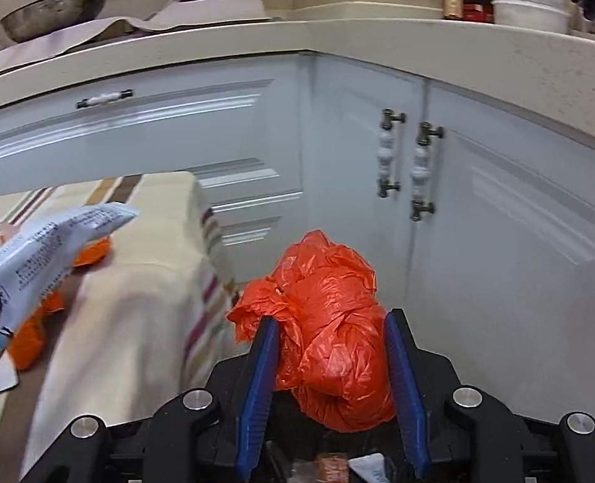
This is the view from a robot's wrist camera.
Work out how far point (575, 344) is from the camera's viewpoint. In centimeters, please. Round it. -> 25 cm
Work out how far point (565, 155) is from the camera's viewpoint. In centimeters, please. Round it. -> 23 cm
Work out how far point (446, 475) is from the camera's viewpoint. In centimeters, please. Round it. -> 6 cm
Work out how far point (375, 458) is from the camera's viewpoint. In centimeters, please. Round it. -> 39 cm
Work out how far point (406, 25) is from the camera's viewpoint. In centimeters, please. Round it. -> 35 cm
